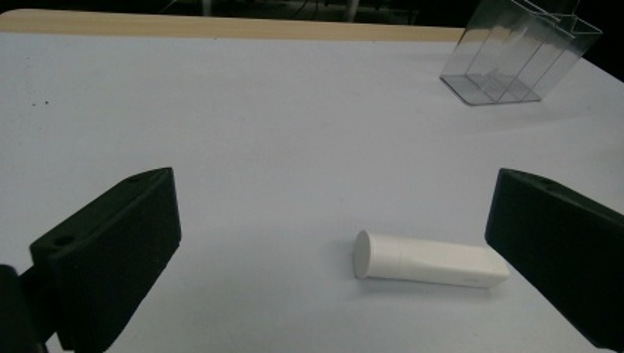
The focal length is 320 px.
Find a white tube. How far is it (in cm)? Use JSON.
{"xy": [427, 259], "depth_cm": 18.4}
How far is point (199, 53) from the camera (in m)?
0.319
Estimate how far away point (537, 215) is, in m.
0.076
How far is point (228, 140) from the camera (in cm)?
24.5
